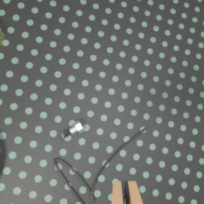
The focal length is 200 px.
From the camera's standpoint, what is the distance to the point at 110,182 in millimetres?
304

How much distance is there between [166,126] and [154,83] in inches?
2.93

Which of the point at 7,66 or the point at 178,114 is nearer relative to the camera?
the point at 7,66

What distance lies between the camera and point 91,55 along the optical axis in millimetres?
329

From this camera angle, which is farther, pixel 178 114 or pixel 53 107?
pixel 178 114

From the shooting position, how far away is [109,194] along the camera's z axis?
302 mm

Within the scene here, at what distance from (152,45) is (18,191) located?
30.9cm

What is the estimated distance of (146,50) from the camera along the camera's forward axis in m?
0.342

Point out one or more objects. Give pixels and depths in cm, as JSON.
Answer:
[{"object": "bolt", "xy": [73, 129], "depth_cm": 29.6}]

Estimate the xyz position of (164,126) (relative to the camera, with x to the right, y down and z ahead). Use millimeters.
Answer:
(104, 40, 327)

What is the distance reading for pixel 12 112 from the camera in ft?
0.992

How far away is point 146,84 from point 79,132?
0.444 feet

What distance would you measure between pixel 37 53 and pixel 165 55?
21.3 centimetres

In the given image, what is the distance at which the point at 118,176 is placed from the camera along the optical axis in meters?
0.307

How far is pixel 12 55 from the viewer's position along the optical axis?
0.314 meters

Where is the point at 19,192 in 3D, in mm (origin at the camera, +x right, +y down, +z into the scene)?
(-115, 127, 288)

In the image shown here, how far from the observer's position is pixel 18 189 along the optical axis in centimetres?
28.9
